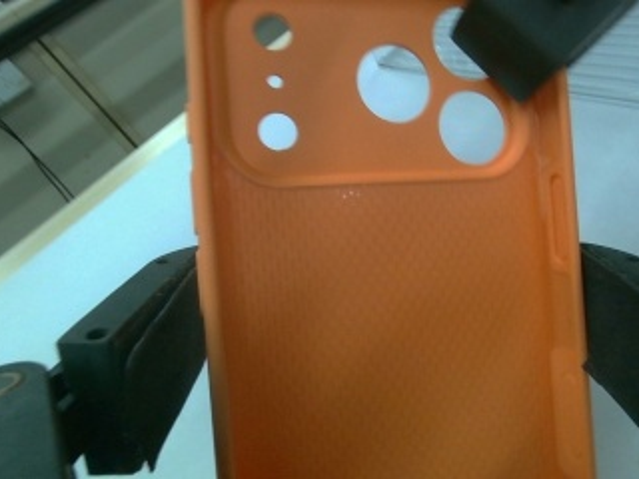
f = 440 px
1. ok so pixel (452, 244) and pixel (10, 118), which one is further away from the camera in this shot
Pixel (10, 118).
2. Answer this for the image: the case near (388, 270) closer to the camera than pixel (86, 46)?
Yes.
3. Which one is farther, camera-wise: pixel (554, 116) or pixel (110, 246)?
Pixel (110, 246).
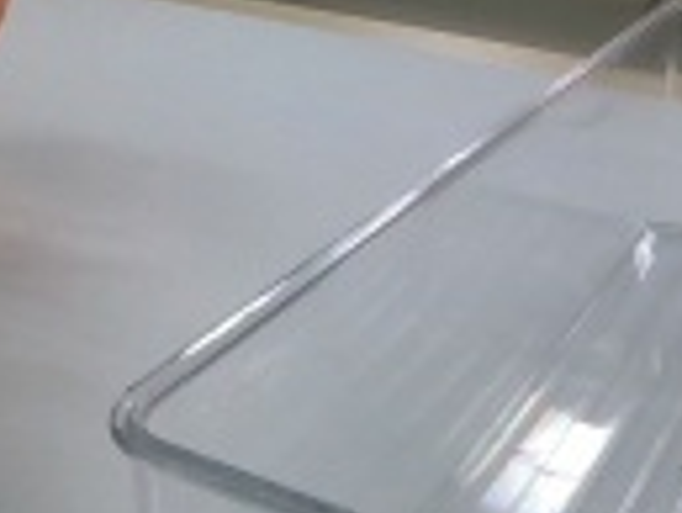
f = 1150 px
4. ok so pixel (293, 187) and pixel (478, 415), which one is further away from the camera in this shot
Pixel (293, 187).
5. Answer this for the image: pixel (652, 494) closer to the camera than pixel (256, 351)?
No.
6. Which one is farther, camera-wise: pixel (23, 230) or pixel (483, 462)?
Pixel (23, 230).
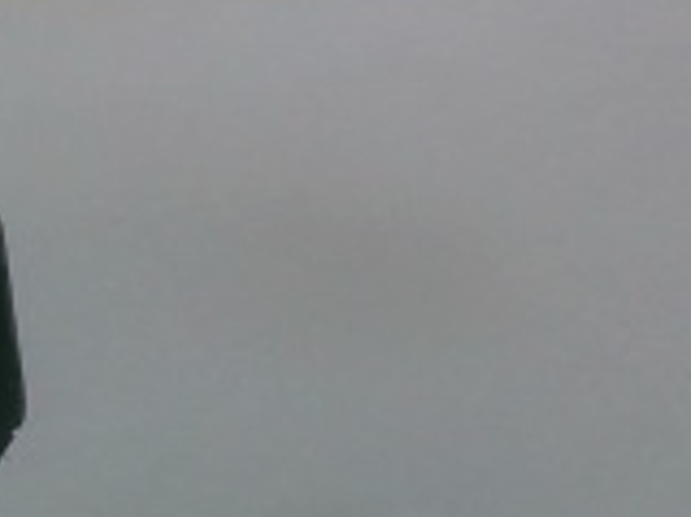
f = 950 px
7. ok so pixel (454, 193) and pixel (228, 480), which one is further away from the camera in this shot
Pixel (454, 193).
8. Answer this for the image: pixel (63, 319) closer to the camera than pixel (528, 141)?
Yes.
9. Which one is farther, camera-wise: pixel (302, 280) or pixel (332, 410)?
Pixel (302, 280).
